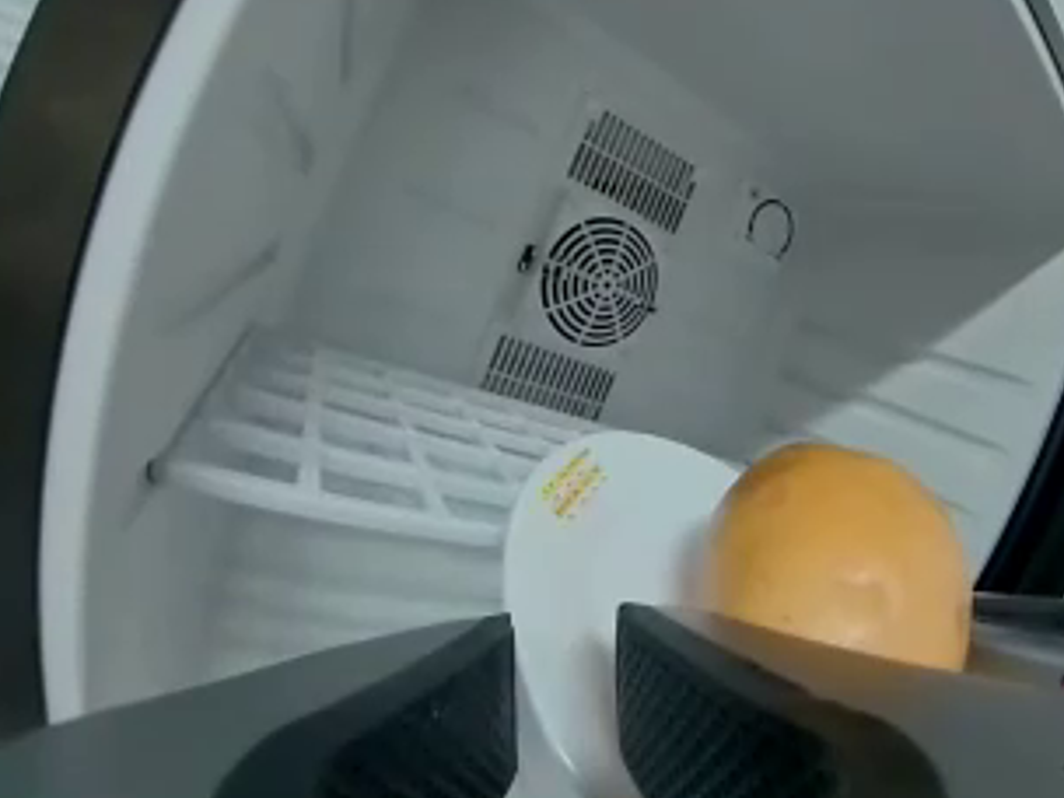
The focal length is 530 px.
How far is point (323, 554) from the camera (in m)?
0.288
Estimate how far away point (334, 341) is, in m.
0.267
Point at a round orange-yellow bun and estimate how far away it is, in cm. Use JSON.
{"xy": [841, 558], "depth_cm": 11.6}
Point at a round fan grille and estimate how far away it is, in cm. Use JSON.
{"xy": [600, 285], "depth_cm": 31.4}
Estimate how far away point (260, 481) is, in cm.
11.1
